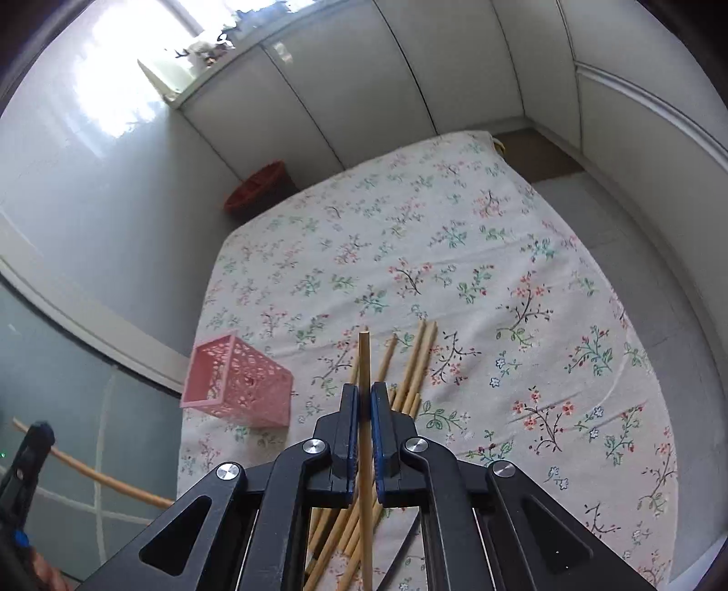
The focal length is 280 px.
closer to viewer pixel column 249, row 283 vs pixel column 254, row 400 - Pixel column 254, row 400
nearer item, pixel column 149, row 274 vs pixel column 276, row 396 - Pixel column 276, row 396
proximity winner pixel column 502, row 236 vs pixel column 282, row 475 - Pixel column 282, row 475
dist pixel column 502, row 236 to pixel column 282, row 475 - 32.0 cm
